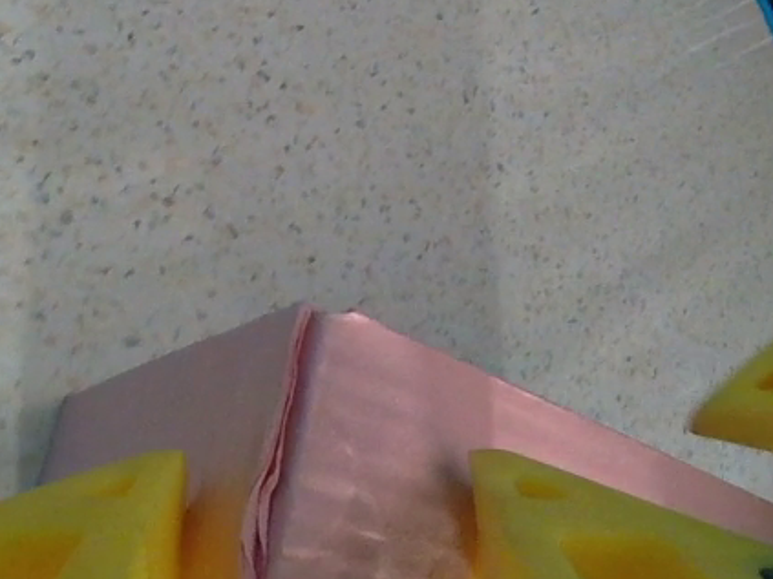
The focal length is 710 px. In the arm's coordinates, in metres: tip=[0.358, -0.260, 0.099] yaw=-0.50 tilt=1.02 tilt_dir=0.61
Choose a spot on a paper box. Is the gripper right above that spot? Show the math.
Paper box: at (364, 468)
Spot straight below the gripper: (320, 490)
Offset right in the picture ≈ -0.001 m
Offset up in the picture ≈ 0.003 m
Picture right, in the arm's axes = (cos(yaw), sin(yaw)) = (cos(-0.50), sin(-0.50)) = (0.878, -0.479)
Picture up, in the arm's axes = (-sin(yaw), cos(yaw)) = (0.479, 0.878)
Move = offset right * picture right + offset up * picture up = -0.001 * (0.878, -0.479) + 0.003 * (0.479, 0.878) = (0.001, 0.003) m
Goal = tip + move = (0.358, -0.260) + (0.001, 0.003) = (0.359, -0.257) m
Distance to move = sqrt(0.001^2 + 0.003^2) = 0.003 m
Lined up (within 0.02 m)? 0.003 < 0.02, so yes
